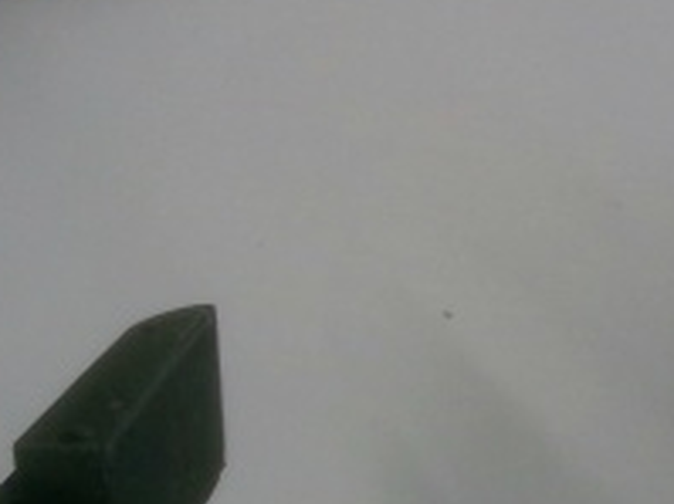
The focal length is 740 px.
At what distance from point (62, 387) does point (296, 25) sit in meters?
0.161

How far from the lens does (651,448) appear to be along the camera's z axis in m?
0.170

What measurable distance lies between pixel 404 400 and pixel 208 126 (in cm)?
12.8

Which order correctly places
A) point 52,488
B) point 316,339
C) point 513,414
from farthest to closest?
point 316,339 → point 513,414 → point 52,488

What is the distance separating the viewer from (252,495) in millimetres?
183

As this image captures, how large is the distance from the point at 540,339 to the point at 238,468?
0.086 m

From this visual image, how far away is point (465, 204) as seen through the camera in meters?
0.225

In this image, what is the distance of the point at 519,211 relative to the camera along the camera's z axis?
0.719 feet

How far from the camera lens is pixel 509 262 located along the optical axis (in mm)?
209

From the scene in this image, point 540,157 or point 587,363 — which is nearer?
point 587,363

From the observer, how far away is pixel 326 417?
0.191 m

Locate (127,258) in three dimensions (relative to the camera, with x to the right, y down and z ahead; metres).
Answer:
(-0.065, 0.003, 0.237)

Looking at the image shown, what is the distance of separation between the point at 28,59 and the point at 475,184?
0.191 m

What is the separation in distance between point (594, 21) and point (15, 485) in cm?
25.2

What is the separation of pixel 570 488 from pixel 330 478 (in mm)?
59

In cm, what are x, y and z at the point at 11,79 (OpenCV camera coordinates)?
(-12.6, -6.7, 30.2)

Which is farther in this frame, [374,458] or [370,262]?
[370,262]

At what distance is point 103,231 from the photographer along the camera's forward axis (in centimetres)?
24.5

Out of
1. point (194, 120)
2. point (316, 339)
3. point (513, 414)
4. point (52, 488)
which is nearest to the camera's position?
point (52, 488)

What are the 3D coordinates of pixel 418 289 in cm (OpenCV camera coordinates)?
(2.4, 1.1, 21.0)

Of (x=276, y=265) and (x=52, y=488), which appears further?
(x=276, y=265)

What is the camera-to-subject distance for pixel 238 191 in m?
0.245

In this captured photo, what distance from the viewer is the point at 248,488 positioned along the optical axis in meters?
0.184
